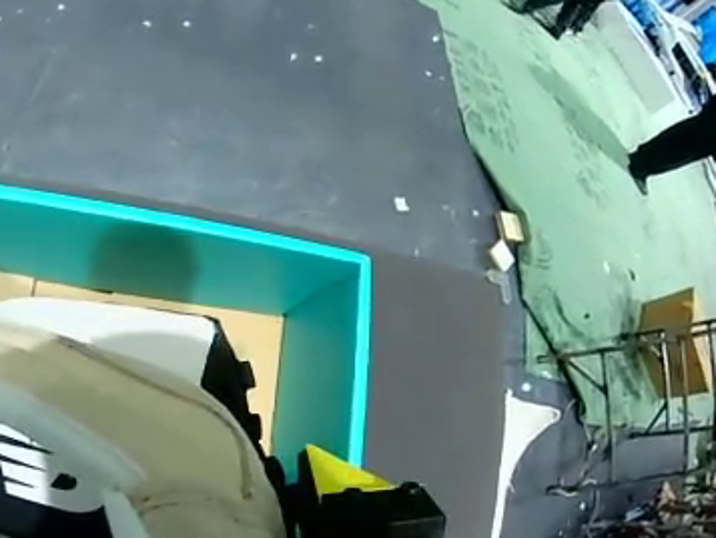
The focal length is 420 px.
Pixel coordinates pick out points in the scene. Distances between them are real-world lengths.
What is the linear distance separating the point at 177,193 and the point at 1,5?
1.135 meters

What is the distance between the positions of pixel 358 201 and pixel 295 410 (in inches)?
46.04

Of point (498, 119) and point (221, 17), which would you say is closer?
point (221, 17)

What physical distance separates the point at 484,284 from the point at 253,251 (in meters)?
0.343

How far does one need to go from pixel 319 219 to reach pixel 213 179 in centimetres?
34.9

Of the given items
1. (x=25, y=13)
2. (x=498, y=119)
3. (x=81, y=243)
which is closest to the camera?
(x=81, y=243)

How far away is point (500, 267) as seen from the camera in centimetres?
164.4

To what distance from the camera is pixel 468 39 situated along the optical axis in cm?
216.6

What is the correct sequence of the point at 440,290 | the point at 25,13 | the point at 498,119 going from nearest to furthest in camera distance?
the point at 440,290
the point at 25,13
the point at 498,119

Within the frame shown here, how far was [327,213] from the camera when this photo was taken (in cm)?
134.5

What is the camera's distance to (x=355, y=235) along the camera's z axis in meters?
1.373

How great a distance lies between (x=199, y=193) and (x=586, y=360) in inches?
66.90

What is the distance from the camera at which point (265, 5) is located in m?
1.524

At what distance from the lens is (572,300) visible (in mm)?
1865

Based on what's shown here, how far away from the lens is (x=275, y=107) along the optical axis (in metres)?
1.373

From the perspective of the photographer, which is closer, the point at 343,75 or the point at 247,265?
the point at 247,265

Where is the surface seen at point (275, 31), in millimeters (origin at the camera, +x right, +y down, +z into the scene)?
(-282, -956, 1495)

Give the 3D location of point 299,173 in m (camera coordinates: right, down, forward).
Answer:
(-0.180, -0.307, 1.337)

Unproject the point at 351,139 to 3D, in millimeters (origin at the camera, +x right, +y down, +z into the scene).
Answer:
(-10, -464, 1487)

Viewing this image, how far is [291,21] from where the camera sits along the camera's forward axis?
1.558 metres

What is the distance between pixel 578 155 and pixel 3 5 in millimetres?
3048

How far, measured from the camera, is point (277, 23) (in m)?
1.518

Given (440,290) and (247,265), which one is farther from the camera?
(440,290)
